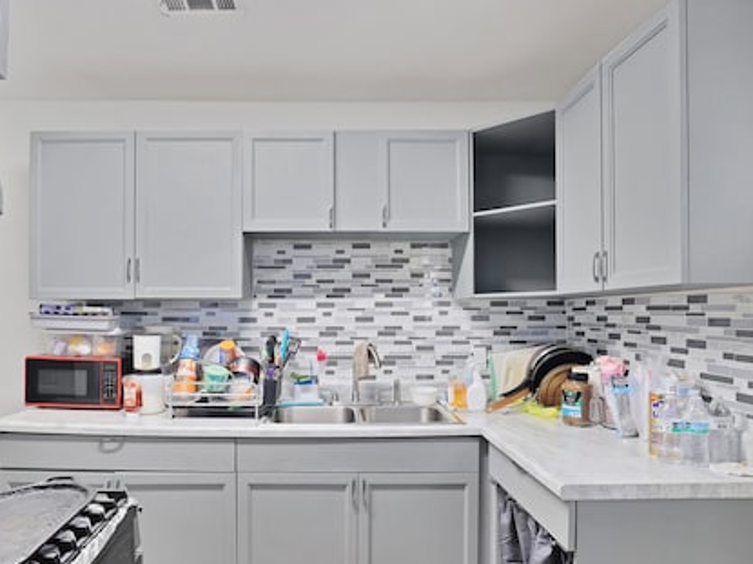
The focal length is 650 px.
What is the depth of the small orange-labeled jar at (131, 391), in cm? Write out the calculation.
Edge pixels: (131, 375), (132, 412)
True size: about 16.7 cm
Size in pixels = sqrt((132 - 131)^2 + (412 - 375)^2) = 37 px
Distance from the camera = focal length * true size / size in pixels = 650 * 16.7 / 37 = 293.4 cm
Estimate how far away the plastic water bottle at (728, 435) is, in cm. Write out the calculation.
Edge pixels: (719, 399), (720, 463)
True size: about 19.0 cm
Size in pixels = sqrt((720 - 719)^2 + (463 - 399)^2) = 64 px
Distance from the camera = focal length * true size / size in pixels = 650 * 19.0 / 64 = 193.0 cm
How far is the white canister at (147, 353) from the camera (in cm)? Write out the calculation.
Edge pixels: (147, 334), (147, 372)
True size: about 17.5 cm
Size in pixels = 372 - 334 = 38 px
Distance from the camera = focal length * true size / size in pixels = 650 * 17.5 / 38 = 299.3 cm
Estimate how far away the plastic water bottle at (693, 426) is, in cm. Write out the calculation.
Edge pixels: (695, 389), (692, 463)
True size: about 21.8 cm
Size in pixels = sqrt((695 - 692)^2 + (463 - 389)^2) = 74 px
Distance from the camera = focal length * true size / size in pixels = 650 * 21.8 / 74 = 191.5 cm
